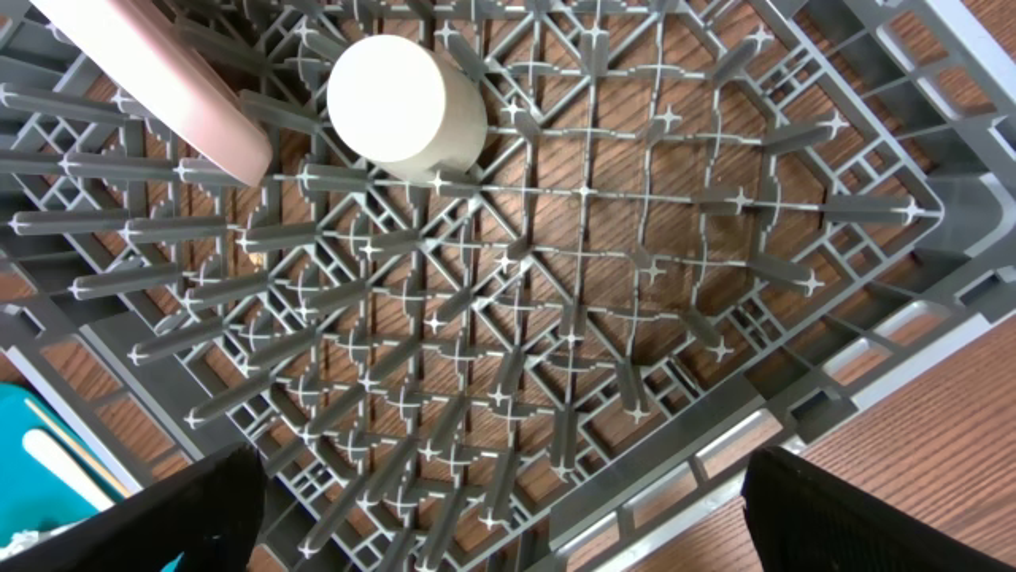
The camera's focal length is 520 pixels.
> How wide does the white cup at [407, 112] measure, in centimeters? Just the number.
5.7
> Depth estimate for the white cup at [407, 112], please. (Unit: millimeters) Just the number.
239
